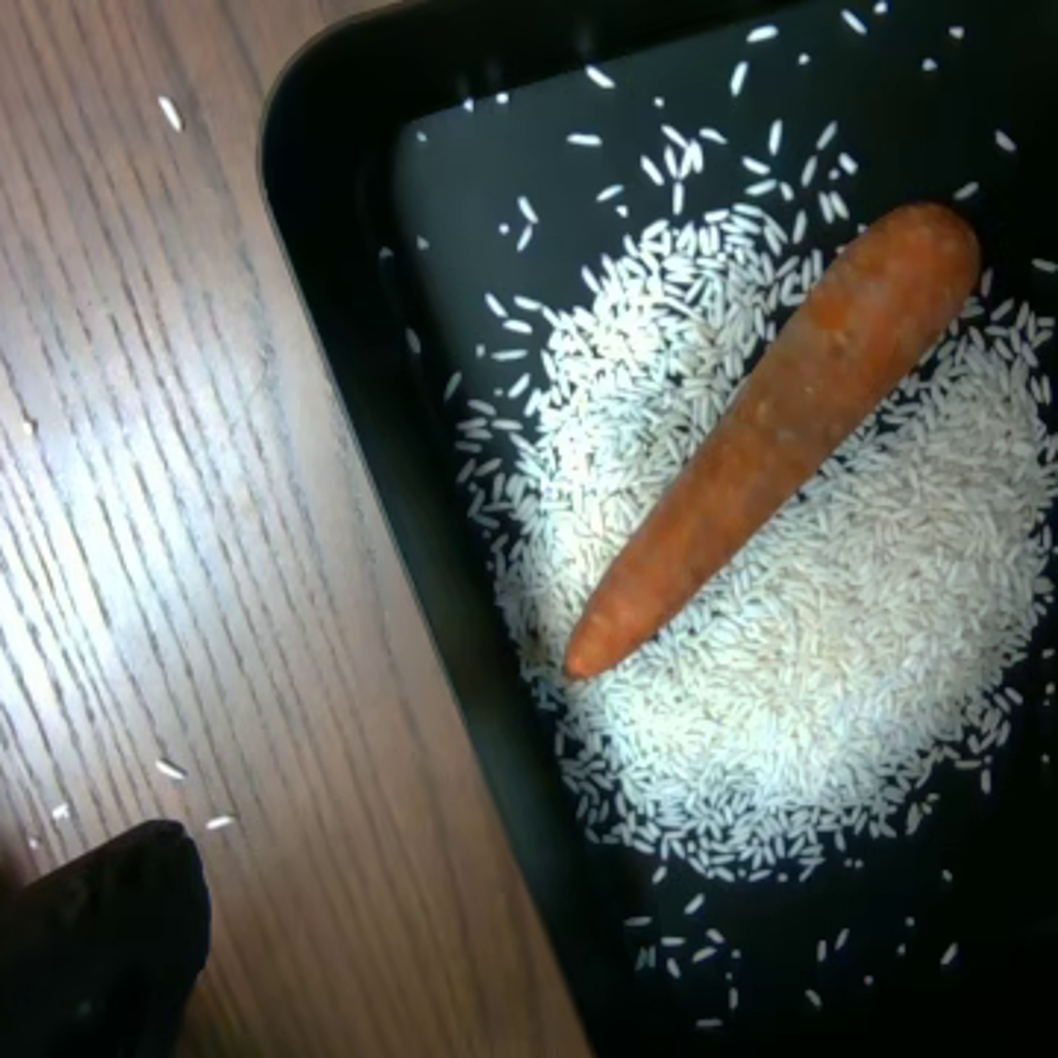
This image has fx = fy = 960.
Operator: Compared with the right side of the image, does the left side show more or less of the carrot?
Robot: less
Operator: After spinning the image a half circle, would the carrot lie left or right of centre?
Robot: left
